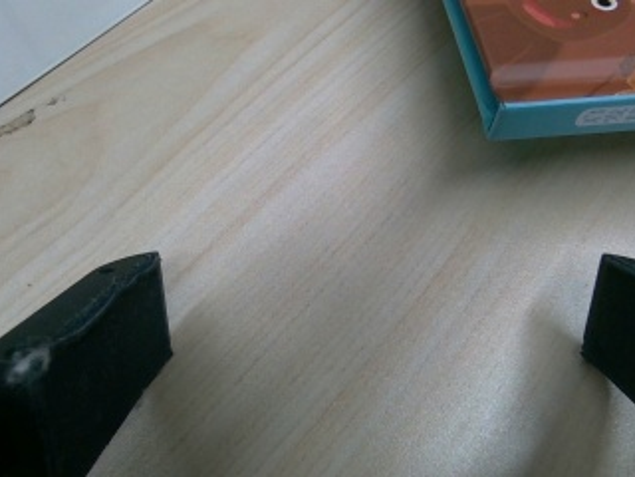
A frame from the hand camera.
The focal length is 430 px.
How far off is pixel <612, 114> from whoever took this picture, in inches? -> roughly 3.3 in
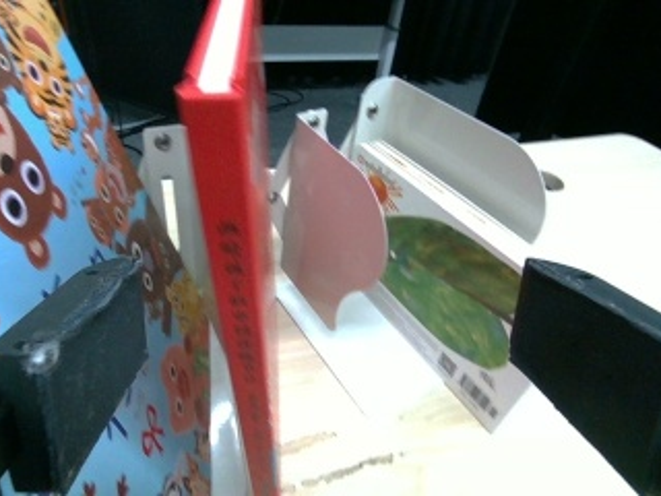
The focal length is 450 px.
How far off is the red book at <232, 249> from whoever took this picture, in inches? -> roughly 3.9 in
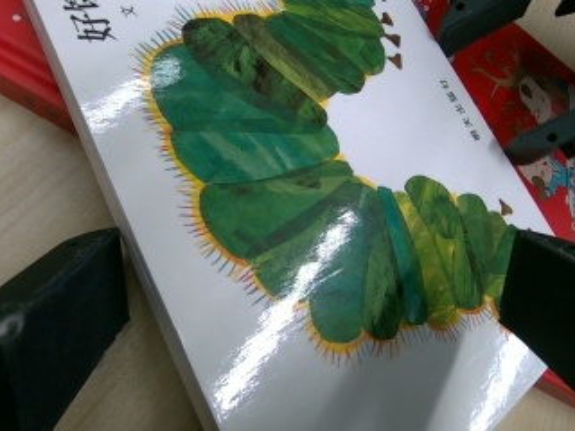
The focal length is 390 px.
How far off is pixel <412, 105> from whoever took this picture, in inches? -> roughly 4.8 in
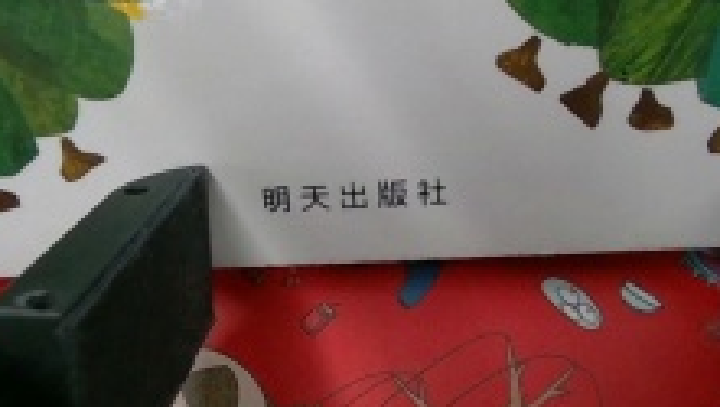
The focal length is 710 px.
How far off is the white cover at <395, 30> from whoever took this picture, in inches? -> roughly 3.2 in
